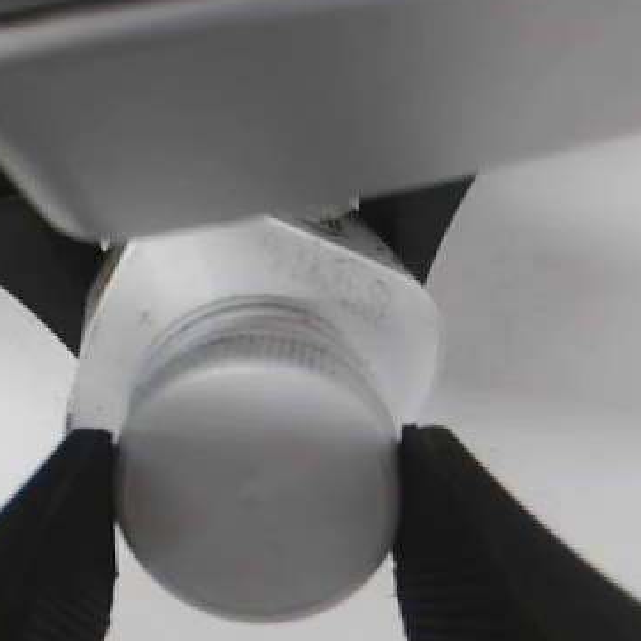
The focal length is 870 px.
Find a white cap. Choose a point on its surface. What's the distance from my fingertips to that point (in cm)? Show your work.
Where the fingertips would meet: pixel (259, 495), depth ≈ 12.1 cm
White cap: pixel (257, 470), depth ≈ 11.6 cm
Forward = object depth - fingertip depth = 11.6 - 12.1 = -0.5 cm
Right of the fingertips ≈ 0.0 cm
Down from the fingertips ≈ -0.4 cm
Distance = √(forward² + right² + down²) = √((-0.5)² + 0.0² + (-0.4)²) = 0.6 cm
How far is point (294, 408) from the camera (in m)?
0.114
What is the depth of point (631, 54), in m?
0.064
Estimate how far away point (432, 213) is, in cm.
17.0
